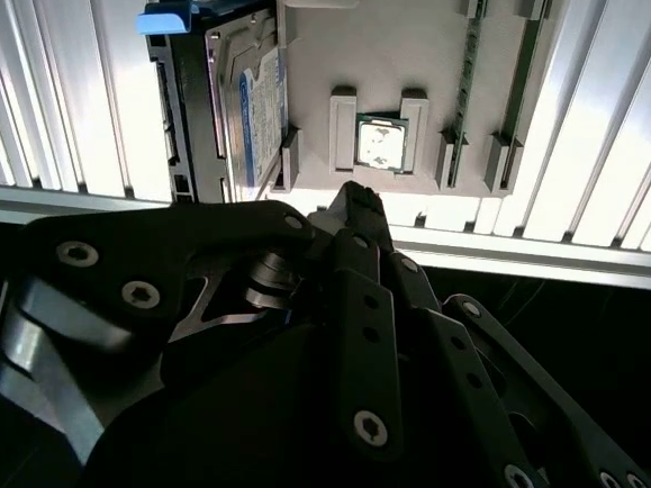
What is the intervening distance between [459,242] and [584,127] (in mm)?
123

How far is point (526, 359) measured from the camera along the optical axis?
0.108 metres

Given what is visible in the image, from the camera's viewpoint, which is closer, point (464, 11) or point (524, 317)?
point (464, 11)

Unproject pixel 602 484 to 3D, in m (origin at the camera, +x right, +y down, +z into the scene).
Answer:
(0.049, 0.043, 0.078)

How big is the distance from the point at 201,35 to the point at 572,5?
0.793 feet

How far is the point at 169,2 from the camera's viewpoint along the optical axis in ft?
0.472

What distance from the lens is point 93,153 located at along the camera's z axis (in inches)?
13.76

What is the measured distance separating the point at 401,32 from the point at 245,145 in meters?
0.144

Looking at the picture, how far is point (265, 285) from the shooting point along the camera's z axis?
119mm

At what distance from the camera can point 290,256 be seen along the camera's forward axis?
0.117 metres

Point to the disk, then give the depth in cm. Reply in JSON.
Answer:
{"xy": [234, 89], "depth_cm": 18.2}

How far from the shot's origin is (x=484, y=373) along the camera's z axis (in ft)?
0.289

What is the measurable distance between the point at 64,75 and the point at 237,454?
0.346 meters

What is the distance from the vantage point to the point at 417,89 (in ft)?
0.977

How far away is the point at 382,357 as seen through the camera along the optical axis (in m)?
0.081

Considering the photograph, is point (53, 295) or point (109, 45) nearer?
point (53, 295)

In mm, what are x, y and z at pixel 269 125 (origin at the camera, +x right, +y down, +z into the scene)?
(-32, -67, 251)

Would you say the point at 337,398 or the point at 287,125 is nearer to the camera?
the point at 337,398

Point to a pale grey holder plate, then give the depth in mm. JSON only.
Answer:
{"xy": [419, 44], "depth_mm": 283}
